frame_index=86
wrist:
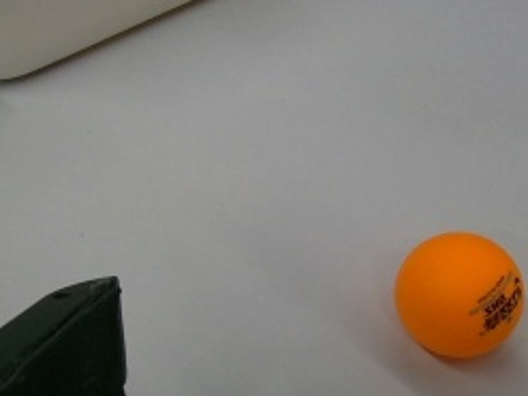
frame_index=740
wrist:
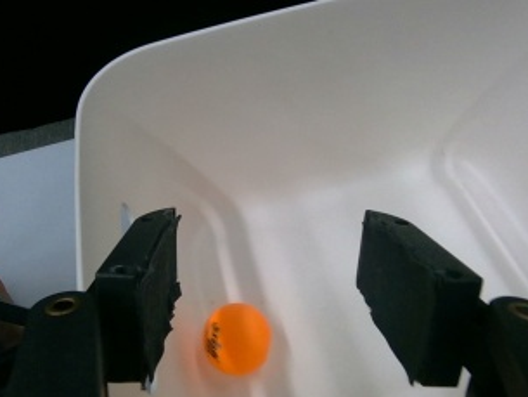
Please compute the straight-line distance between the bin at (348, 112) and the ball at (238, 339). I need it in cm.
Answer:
Approximately 15 cm.
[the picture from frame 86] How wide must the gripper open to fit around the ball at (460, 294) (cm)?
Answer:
That'd be about 4 cm.
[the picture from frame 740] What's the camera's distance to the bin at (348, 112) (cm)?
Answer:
Looks like 23 cm.
